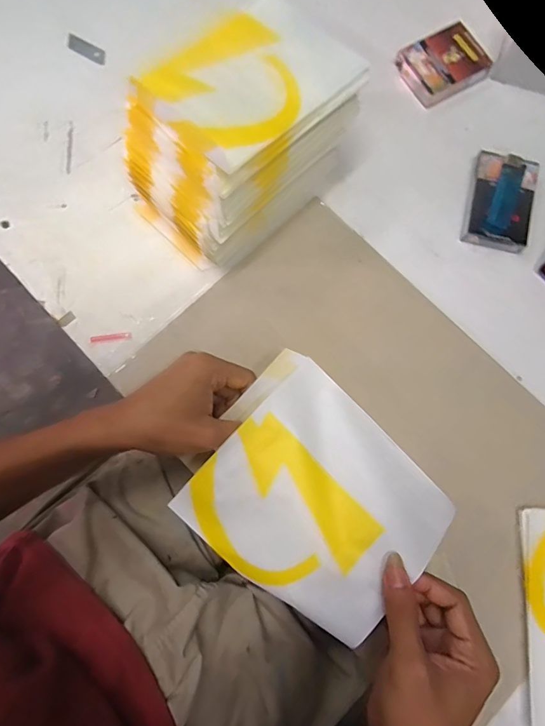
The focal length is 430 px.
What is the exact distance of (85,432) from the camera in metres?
0.316

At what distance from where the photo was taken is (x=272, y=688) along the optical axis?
0.425 meters

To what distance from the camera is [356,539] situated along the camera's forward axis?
317 mm

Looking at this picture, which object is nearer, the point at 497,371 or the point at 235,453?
the point at 235,453

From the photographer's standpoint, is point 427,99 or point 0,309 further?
point 0,309

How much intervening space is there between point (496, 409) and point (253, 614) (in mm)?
329

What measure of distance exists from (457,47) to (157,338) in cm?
45.8

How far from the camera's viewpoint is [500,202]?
428 millimetres

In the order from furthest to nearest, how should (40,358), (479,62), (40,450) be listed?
(40,358), (479,62), (40,450)

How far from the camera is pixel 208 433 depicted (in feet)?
1.085

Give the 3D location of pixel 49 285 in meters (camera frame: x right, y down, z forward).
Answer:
(-0.224, -0.078, 0.431)

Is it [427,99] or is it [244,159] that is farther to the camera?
[427,99]

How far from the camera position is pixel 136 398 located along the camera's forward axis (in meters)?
0.334

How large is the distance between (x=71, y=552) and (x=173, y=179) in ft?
1.237

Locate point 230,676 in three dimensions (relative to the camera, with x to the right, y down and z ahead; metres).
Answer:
(-0.042, 0.318, 0.434)

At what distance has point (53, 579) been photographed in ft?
1.352

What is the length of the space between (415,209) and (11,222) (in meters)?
0.427

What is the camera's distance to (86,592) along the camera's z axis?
40.8cm

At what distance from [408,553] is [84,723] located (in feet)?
0.880

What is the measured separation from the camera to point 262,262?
429mm

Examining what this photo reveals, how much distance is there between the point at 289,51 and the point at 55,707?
1.769 ft

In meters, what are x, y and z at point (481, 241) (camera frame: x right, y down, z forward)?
(0.213, -0.123, 0.434)

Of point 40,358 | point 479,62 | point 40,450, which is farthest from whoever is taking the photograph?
point 40,358
